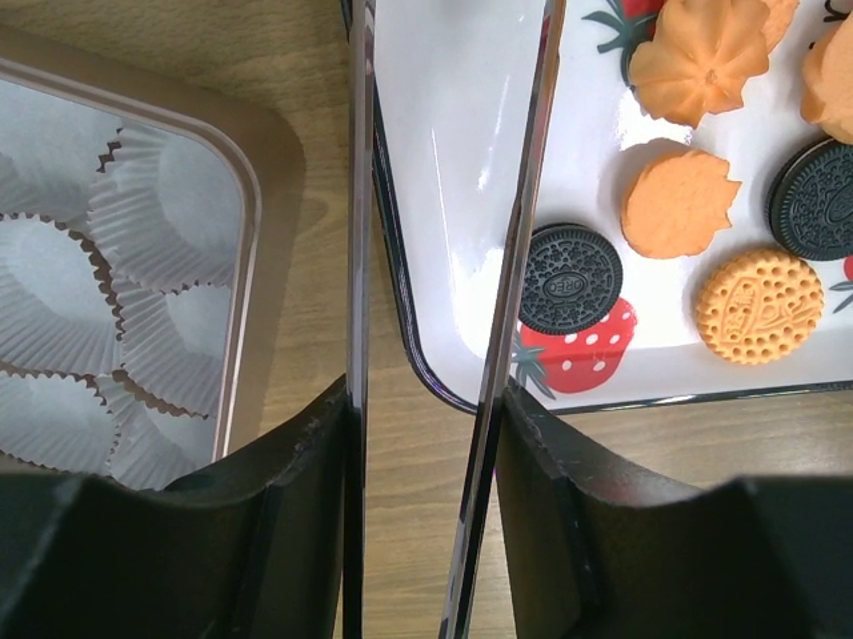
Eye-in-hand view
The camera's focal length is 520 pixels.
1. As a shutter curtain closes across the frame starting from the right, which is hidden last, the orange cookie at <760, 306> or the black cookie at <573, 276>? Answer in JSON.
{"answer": "the black cookie"}
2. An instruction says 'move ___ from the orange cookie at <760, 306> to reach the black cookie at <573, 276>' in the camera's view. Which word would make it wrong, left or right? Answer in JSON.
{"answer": "right"}
